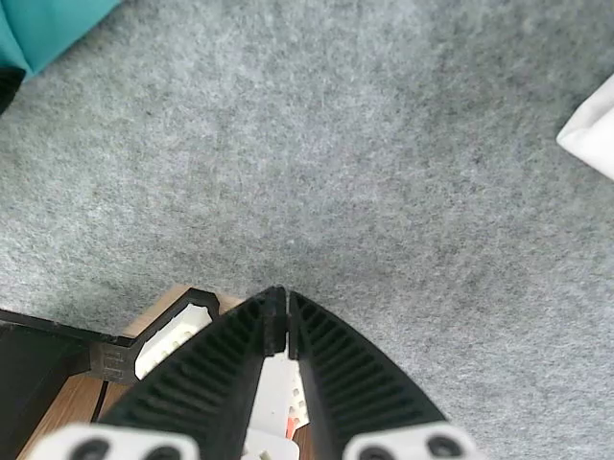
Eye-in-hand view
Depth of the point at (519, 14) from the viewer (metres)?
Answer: Roughly 0.144 metres
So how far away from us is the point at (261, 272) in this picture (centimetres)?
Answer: Roughly 21.4 centimetres
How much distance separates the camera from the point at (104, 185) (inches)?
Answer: Roughly 7.6 inches
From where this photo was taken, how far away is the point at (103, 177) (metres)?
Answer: Roughly 0.192 metres
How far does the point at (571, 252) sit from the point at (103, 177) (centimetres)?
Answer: Roughly 21.1 centimetres
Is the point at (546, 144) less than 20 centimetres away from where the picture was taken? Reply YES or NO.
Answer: YES
